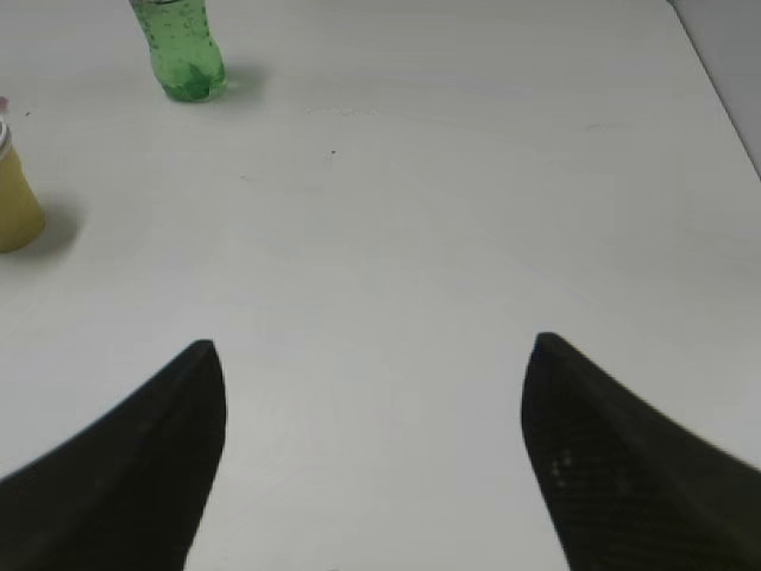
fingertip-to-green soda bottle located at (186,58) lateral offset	5.9 inches left
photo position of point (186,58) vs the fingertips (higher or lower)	Higher
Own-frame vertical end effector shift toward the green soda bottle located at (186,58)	Up
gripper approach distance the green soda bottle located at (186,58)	16.2 inches
